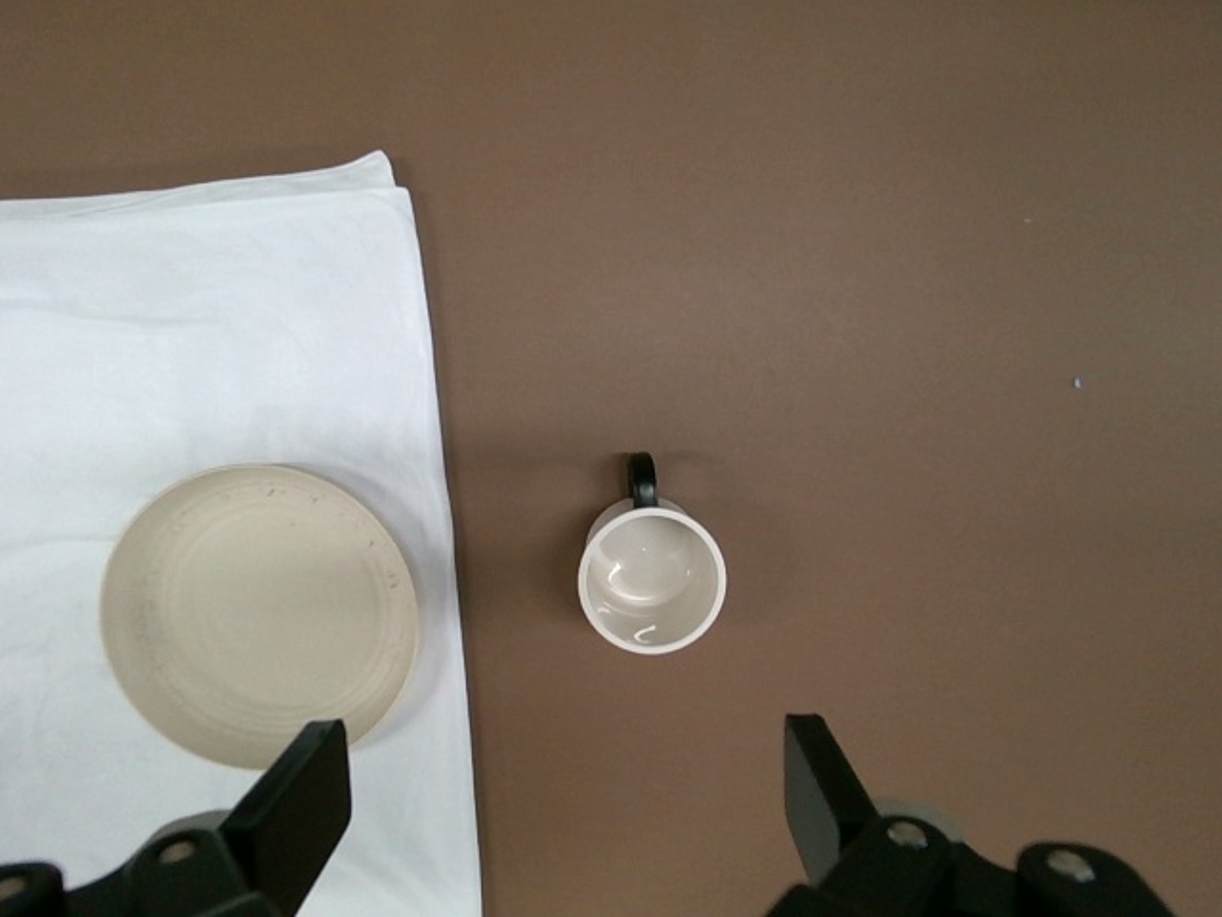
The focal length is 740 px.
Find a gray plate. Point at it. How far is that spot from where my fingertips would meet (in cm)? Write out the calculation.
Where the fingertips would meet: at (567, 730), depth ~ 16.4 cm
Gray plate: at (260, 616), depth ~ 54.4 cm
Forward = object depth - fingertip depth = 54.4 - 16.4 = 38.0 cm
Right of the fingertips ~ -25.2 cm
Down from the fingertips ~ 5.5 cm
Total distance = sqrt(forward**2 + right**2 + down**2) = sqrt(38.0**2 + (-25.2)**2 + 5.5**2) = 45.9 cm
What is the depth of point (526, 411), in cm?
54.2
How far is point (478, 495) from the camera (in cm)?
54.8
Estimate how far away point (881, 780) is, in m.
0.58
